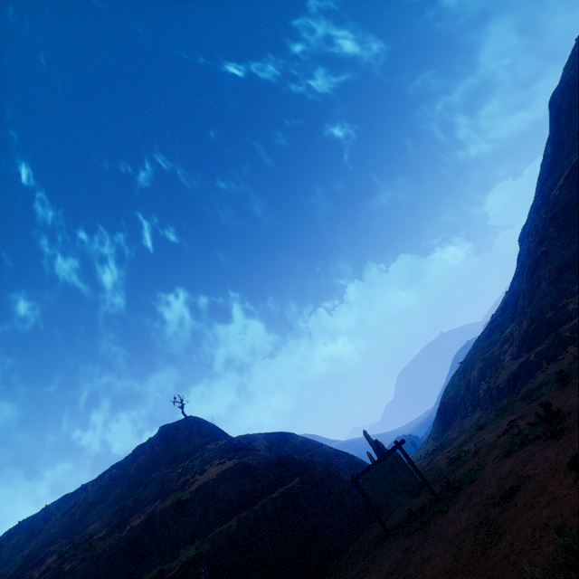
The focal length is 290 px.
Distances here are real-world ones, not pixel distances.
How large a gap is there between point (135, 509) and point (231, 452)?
27.1 ft

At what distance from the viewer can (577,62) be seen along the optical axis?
32.2 metres

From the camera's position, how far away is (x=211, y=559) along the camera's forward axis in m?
11.9

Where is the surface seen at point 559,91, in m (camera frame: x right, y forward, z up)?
(31.34, 33.59, 22.94)

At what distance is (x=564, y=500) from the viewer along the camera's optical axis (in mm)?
4824

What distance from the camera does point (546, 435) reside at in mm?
8703

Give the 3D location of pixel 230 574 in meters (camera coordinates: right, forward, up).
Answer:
(-2.29, 11.21, -11.05)

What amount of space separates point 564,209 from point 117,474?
53770 millimetres

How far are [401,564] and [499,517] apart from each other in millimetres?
3144

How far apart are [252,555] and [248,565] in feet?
1.24

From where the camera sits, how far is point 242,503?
16281 millimetres

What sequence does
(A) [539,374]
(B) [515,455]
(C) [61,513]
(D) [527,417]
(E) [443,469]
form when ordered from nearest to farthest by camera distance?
(B) [515,455] → (D) [527,417] → (E) [443,469] → (A) [539,374] → (C) [61,513]

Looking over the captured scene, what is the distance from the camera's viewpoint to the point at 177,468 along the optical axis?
1187 inches

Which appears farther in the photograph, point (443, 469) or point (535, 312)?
point (535, 312)

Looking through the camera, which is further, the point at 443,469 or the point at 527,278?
the point at 527,278

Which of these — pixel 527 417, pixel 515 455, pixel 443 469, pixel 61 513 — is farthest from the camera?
pixel 61 513

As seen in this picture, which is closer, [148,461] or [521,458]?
[521,458]

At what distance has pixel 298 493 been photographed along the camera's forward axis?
615 inches

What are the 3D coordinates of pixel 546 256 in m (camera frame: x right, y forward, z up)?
(22.25, 25.03, 2.86)

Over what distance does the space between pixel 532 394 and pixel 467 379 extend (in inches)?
888

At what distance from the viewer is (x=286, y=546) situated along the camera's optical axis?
39.8 feet

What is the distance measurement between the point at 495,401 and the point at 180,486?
27.2m

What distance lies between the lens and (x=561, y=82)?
3378 cm
